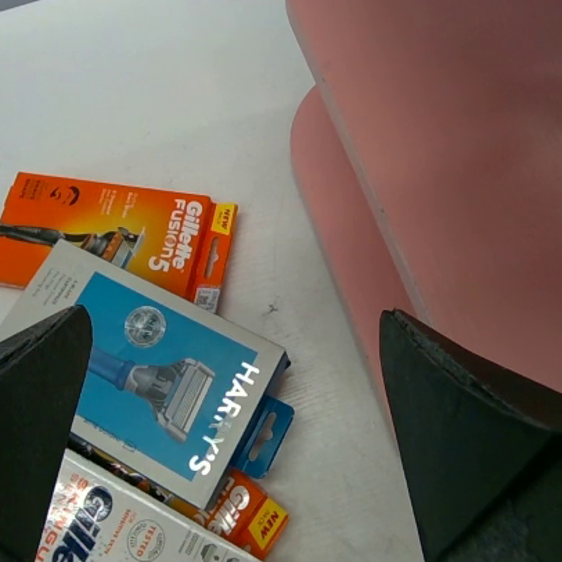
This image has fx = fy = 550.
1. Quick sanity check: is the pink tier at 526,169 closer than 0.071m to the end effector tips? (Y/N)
N
